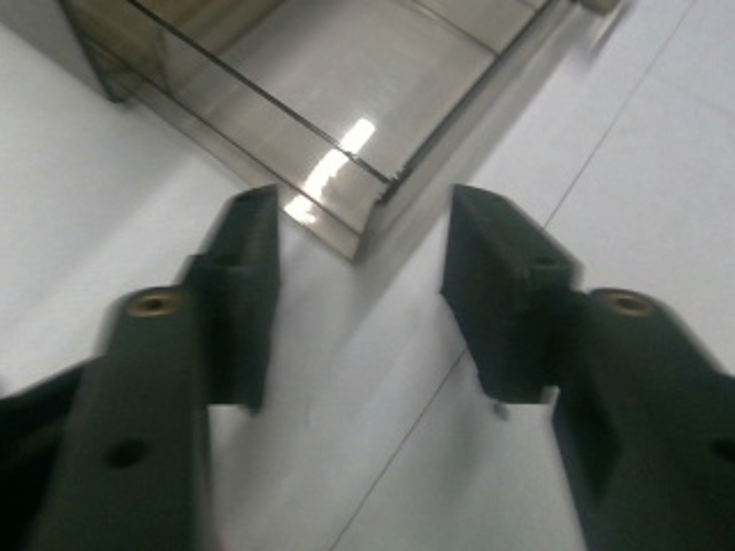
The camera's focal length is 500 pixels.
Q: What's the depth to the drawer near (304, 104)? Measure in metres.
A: 0.134 m
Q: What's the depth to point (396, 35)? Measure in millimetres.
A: 147 mm
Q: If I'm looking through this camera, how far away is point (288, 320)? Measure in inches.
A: 4.4 in
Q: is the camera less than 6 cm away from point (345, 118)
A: no
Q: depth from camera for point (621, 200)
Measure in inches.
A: 5.3 in
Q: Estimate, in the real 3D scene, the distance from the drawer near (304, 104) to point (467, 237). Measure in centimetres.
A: 6.6 cm
